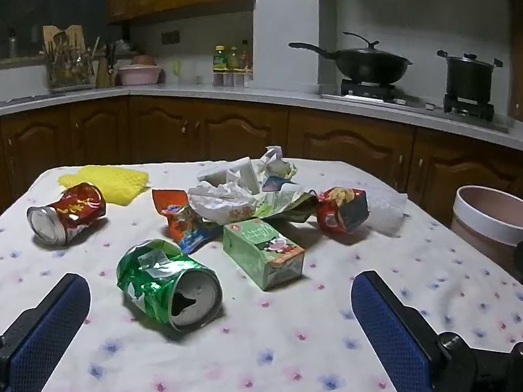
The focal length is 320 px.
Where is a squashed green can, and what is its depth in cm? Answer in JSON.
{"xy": [170, 289], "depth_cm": 21.8}
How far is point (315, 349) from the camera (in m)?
0.207
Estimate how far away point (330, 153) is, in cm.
103.6
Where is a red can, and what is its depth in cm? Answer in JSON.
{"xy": [68, 212], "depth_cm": 34.3}
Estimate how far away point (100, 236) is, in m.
0.362
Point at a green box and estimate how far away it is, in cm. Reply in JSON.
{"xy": [263, 253], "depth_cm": 29.8}
